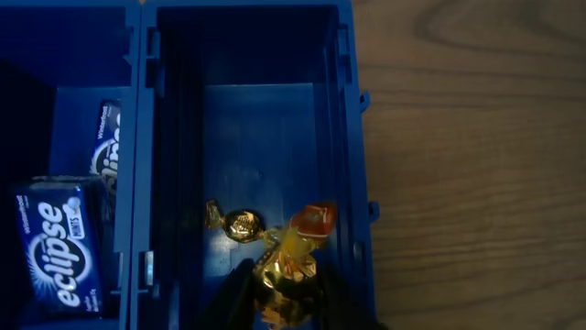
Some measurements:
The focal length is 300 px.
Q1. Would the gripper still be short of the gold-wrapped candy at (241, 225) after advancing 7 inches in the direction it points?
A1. no

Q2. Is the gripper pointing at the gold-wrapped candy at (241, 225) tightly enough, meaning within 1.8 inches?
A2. no

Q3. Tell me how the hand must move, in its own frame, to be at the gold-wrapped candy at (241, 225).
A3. 1.3 inches left, 2.0 inches down and 3.1 inches forward

